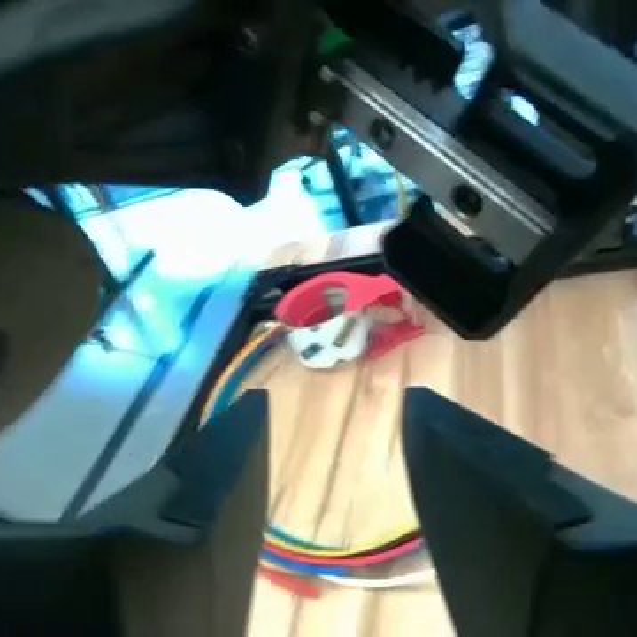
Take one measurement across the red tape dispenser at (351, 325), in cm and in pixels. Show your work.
Real span ≈ 9.2 cm
Opposite edges: (326, 275), (367, 357)
Span in the image = √((367 − 326)² + (357 − 275)²) = 92 px
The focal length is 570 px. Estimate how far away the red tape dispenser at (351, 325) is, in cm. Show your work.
Depth = focal length × real span ÷ span in the image = 570 × 9.2 ÷ 92 = 57.0 cm
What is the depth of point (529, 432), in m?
0.411
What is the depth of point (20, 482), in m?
2.041
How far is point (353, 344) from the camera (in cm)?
54.0
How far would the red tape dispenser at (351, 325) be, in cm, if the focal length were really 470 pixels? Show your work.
Depth = focal length × real span ÷ span in the image = 470 × 9.2 ÷ 92 = 47.0 cm
